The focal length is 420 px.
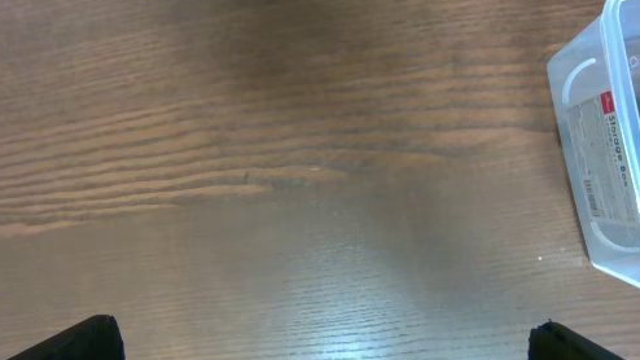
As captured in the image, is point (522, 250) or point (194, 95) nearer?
point (522, 250)

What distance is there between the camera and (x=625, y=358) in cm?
30.1

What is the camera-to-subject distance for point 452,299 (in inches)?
12.33

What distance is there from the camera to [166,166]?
13.17 inches

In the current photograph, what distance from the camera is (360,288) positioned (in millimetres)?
319

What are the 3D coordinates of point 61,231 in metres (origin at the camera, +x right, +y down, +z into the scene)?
(-0.208, 0.041, 0.339)

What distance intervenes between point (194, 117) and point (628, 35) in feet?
1.091

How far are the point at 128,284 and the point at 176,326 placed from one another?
2.02 inches

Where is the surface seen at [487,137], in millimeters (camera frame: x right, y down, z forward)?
(127, -32, 317)

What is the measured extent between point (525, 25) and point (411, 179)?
145 mm

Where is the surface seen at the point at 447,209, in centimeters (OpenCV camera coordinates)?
(9.7, 2.2, 31.6)

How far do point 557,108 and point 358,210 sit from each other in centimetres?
16.5

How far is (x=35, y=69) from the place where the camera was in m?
0.347

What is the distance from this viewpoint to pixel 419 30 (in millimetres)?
324

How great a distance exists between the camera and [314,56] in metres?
0.329

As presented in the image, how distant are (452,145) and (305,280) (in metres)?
0.152

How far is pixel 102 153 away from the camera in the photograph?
13.35 inches

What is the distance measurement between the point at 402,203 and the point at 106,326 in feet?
0.833

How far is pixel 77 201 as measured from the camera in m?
0.339
